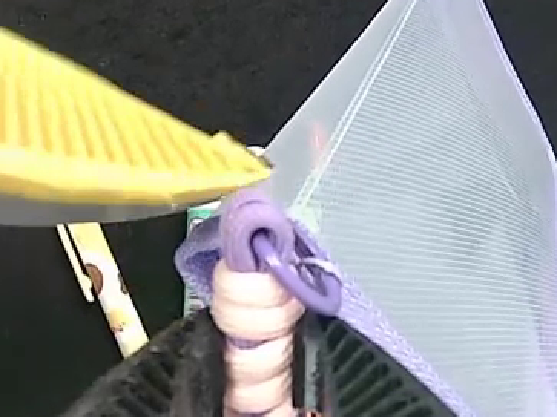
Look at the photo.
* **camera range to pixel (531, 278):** 30.1 centimetres.
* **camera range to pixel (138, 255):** 27.3 centimetres.
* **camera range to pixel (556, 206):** 32.1 centimetres.
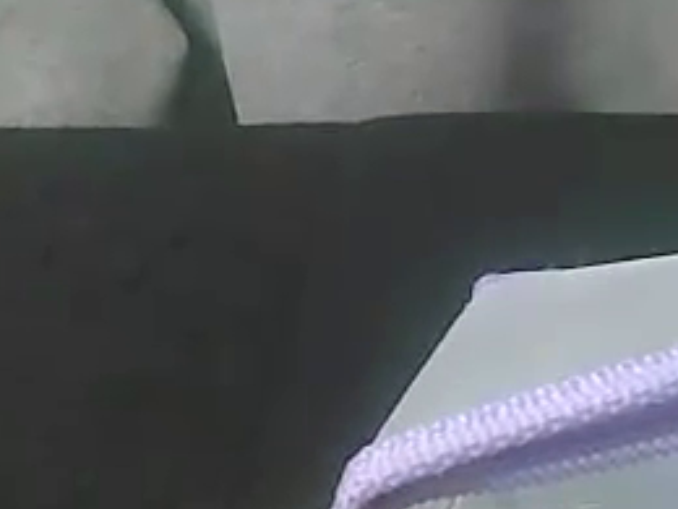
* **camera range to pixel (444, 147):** 37.9 centimetres.
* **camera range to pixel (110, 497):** 30.0 centimetres.
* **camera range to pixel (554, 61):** 57.0 centimetres.
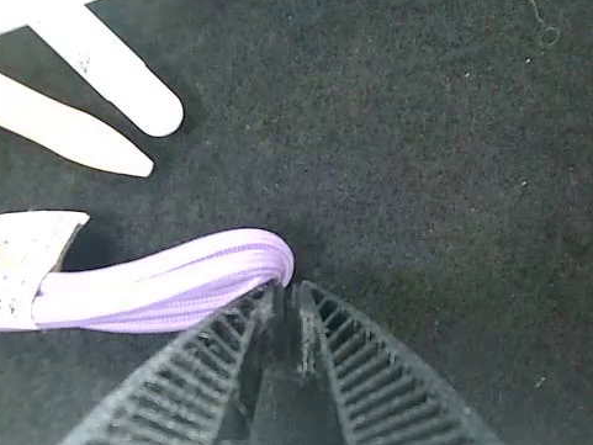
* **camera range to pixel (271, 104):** 14.7 centimetres.
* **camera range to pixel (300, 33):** 14.8 centimetres.
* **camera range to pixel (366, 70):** 14.7 centimetres.
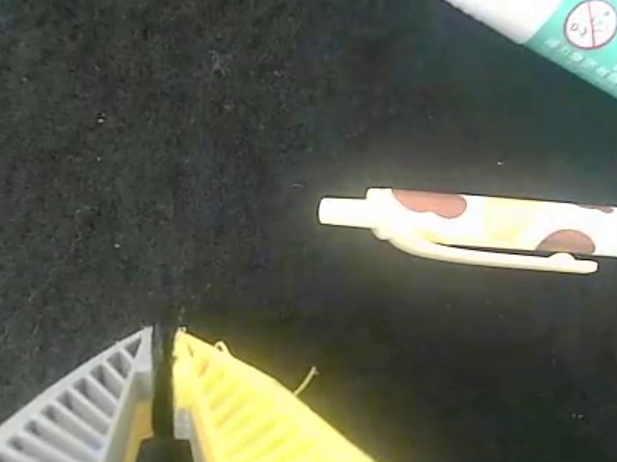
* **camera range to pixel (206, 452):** 9.7 centimetres.
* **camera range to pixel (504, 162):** 15.5 centimetres.
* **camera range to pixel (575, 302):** 15.3 centimetres.
